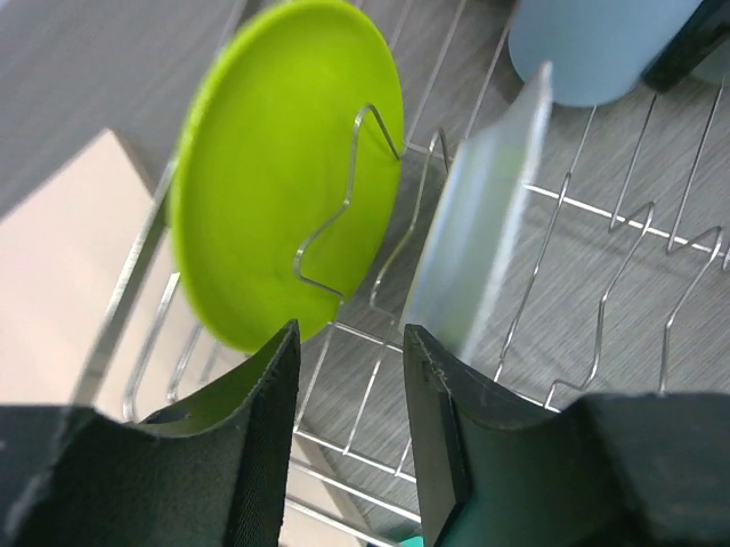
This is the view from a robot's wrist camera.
Operator: For the light blue cup at <599, 42> to reach the lime-green plate at <259, 181>, which vertical direction in the image does it need to move?
Robot: Down.
Operator: Tell me: right or left, which way does the light blue cup at <599, 42> have to move to be centred across the width of the photo?
Robot: Left.
Operator: In this photo, is the gripper on the left or the right side of the lime-green plate at <259, 181>?
Robot: Right.
